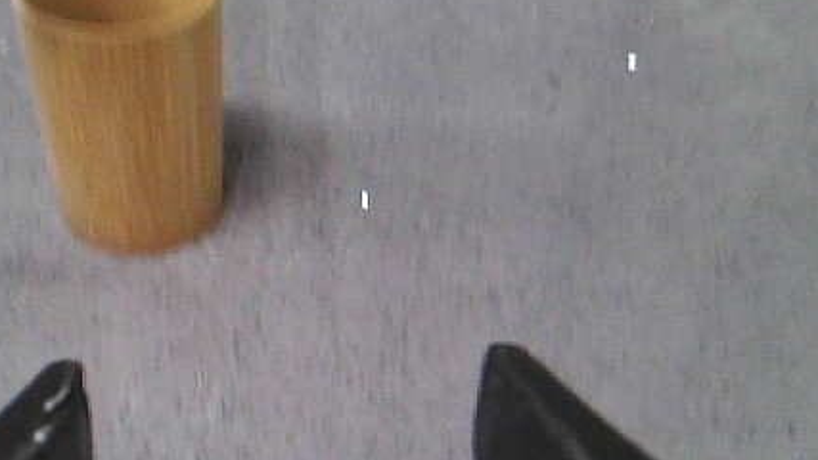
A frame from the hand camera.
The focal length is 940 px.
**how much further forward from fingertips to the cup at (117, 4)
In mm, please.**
approximately 312 mm

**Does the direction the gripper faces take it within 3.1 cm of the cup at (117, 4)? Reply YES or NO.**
NO

